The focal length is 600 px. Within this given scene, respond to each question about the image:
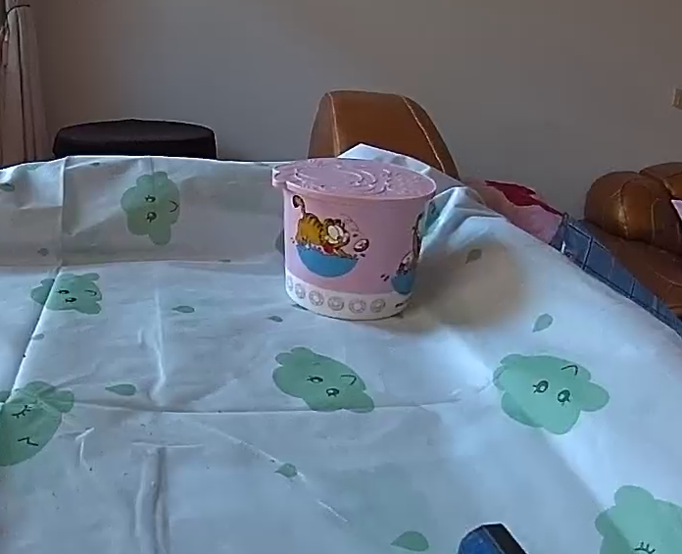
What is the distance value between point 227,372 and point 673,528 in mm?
216

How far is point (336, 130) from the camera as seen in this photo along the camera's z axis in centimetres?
136.5

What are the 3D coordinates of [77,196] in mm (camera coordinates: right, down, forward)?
(-191, -63, 412)

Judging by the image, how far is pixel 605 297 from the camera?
1.027 feet

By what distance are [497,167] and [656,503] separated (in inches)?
95.24

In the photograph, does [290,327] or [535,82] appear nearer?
[290,327]

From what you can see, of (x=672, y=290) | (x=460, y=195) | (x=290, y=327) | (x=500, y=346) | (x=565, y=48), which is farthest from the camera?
(x=565, y=48)

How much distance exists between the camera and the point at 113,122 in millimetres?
2238

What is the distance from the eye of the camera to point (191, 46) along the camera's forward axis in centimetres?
230.8

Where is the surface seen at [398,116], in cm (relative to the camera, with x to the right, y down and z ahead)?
(14.9, -38.8, 142.7)

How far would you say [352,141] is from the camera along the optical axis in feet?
4.376

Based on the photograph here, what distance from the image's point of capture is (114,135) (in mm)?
1988

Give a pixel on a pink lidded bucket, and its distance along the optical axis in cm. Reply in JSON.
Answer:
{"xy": [352, 248], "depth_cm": 35.1}

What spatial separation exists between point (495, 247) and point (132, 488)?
280 mm

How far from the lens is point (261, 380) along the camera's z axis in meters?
0.287

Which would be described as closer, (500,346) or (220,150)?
(500,346)

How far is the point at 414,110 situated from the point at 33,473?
55.21 inches

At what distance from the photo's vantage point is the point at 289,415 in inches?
10.31
